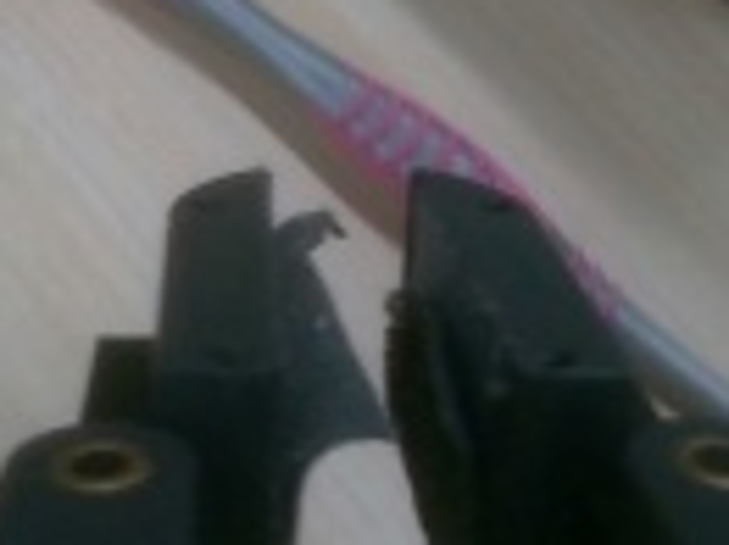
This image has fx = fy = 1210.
Tell me the distance from the viewpoint to pixel (620, 102). Answer: 7.5 in
Can you tell how far pixel (175, 525) is from the camera? Answer: 2.6 in
How far does pixel (208, 336) lie from the point of view of this shot? Answer: 3.1 in
What is the depth value of pixel (358, 336)? Answer: 6.6 in
Depth estimate for pixel (2, 186), please. Answer: 6.7 in
distance from pixel (208, 336) to pixel (358, 336)? Answer: 3.5 in
Range to pixel (69, 164)? Answer: 6.8 in
Kindly provide the distance between pixel (175, 525) and pixel (69, 164). Answer: 4.6 in
